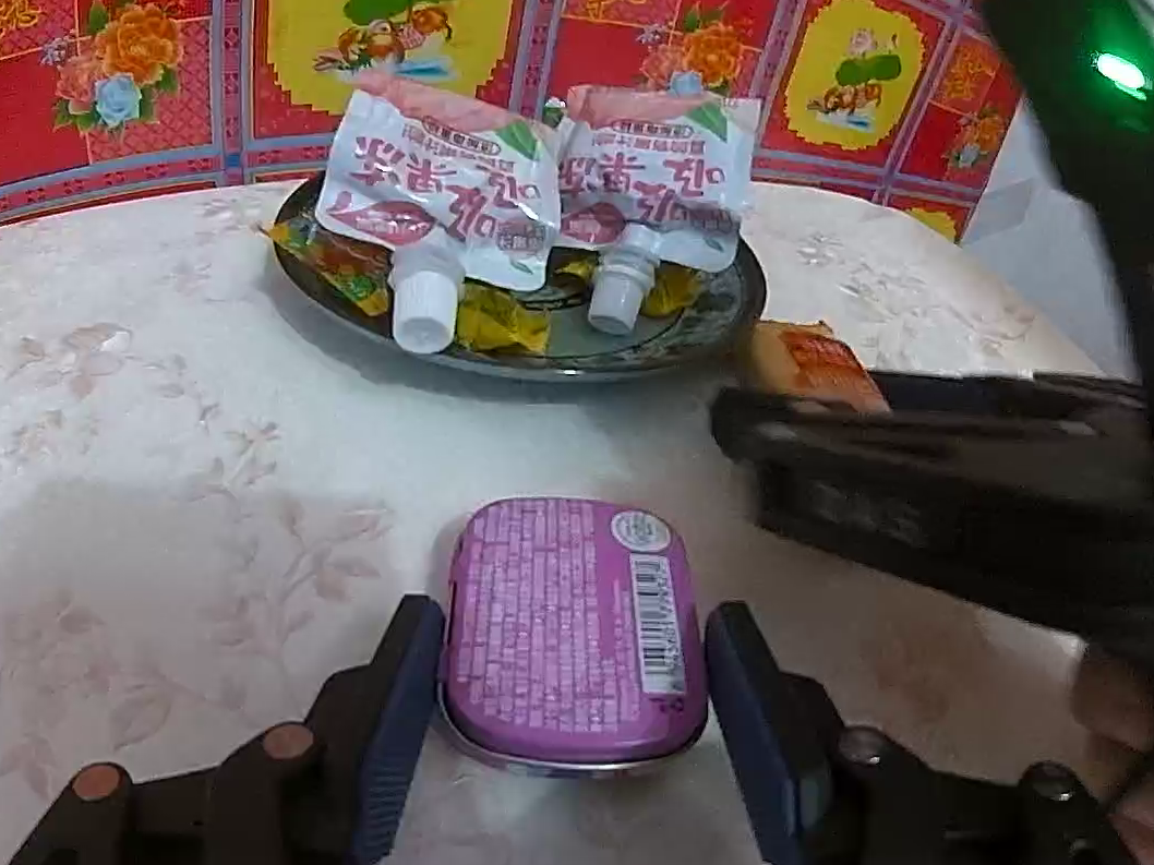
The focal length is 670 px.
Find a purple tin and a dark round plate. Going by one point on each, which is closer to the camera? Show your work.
Purple tin: pixel (575, 663), depth ≈ 11.0 cm
Dark round plate: pixel (708, 329), depth ≈ 21.2 cm
Depths: 11.0 < 21.2
Closer: purple tin
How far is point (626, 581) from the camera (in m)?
0.123
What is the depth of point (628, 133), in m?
0.206
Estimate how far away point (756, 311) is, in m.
0.215
